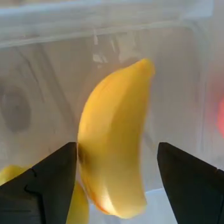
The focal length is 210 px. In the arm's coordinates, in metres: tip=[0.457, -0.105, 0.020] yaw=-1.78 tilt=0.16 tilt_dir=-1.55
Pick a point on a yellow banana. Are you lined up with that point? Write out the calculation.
Yellow banana: at (114, 141)
Spot straight below the gripper: (122, 153)
Offset right in the picture: about -0.006 m
Offset up in the picture: about 0.010 m
Picture right, in the arm's axes = (cos(yaw), sin(yaw)) = (cos(-1.78), sin(-1.78)) = (-0.208, -0.978)
Picture up, in the arm's axes = (-sin(yaw), cos(yaw)) = (0.978, -0.208)
Move = offset right * picture right + offset up * picture up = -0.006 * (-0.208, -0.978) + 0.010 * (0.978, -0.208) = (0.011, 0.004) m
Target = tip + move = (0.457, -0.105) + (0.011, 0.004) = (0.468, -0.101) m
Length of the move = sqrt(0.011^2 + 0.004^2) = 0.012 m
Lined up (within 0.02 m)? 0.012 < 0.02, so yes
